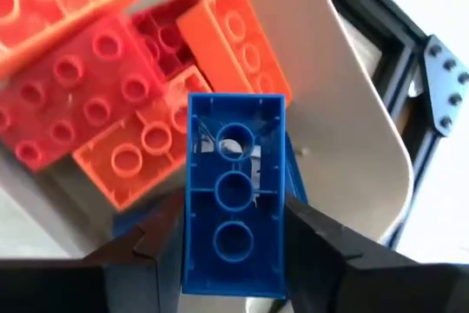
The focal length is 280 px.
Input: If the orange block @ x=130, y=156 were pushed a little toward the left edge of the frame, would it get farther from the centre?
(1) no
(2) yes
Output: 2
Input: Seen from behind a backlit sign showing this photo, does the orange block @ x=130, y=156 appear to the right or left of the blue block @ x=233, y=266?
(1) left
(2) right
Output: 2
